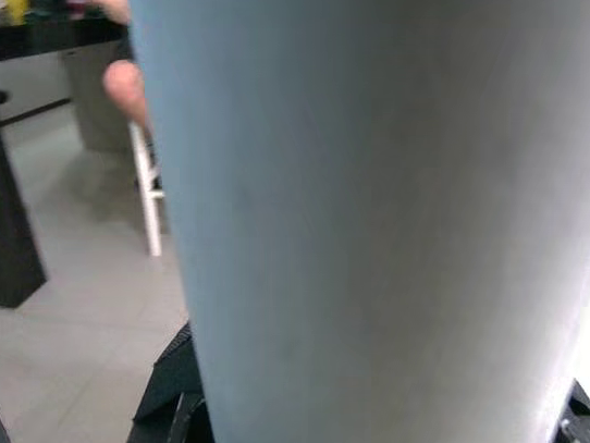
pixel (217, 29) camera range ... 4.1 cm
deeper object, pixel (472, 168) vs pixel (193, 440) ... pixel (193, 440)
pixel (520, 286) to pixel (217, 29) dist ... 4.1 cm
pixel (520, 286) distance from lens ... 4.6 cm
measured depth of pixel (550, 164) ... 4.1 cm
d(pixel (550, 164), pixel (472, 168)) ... 0.8 cm
